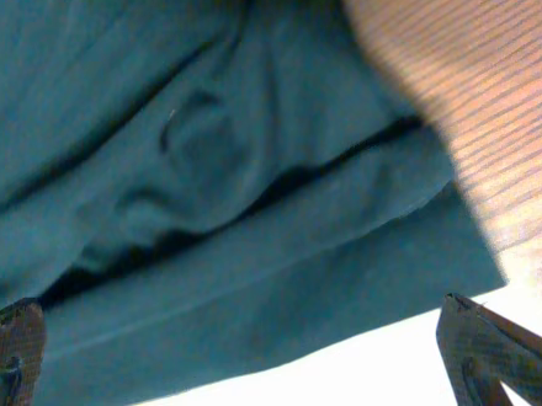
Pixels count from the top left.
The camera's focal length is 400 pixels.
What's the lateral misalignment of the black fabric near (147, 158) relative to the jaws? (in cm) Just the number. Positive means right. -5.1
If the hand keeps moving straight where it points, how far until the fingertips are level with the black fabric? (in cm) Just the number. 13.6
